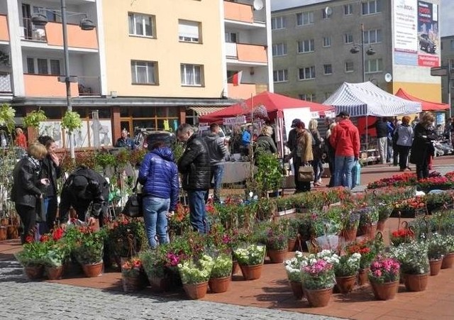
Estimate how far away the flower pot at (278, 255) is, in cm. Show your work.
Edge pixels: (267, 254), (287, 254)
True size ≈ 24.7 cm
Size in the image = 287 − 267 = 20 px
Focal length ≈ 610 px
Depth = focal length × true size ÷ size in the image = 610 × 24.7 ÷ 20 = 753.4 cm
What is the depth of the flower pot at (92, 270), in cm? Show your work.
Edge pixels: (82, 267), (103, 267)
True size ≈ 26.7 cm
Size in the image = 103 − 82 = 21 px
Depth = focal length × true size ÷ size in the image = 610 × 26.7 ÷ 21 = 775.6 cm
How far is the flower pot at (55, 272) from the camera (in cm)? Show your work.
Edge pixels: (45, 271), (63, 271)
True size ≈ 22.0 cm
Size in the image = 63 − 45 = 18 px
Depth = focal length × true size ÷ size in the image = 610 × 22.0 ÷ 18 = 745.6 cm
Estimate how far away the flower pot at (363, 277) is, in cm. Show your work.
Edge pixels: (363, 268), (362, 286)
True size ≈ 17.9 cm
Size in the image = √((363 − 362)² + (286 − 268)²) = 18 px
Depth = focal length × true size ÷ size in the image = 610 × 17.9 ÷ 18 = 606.6 cm
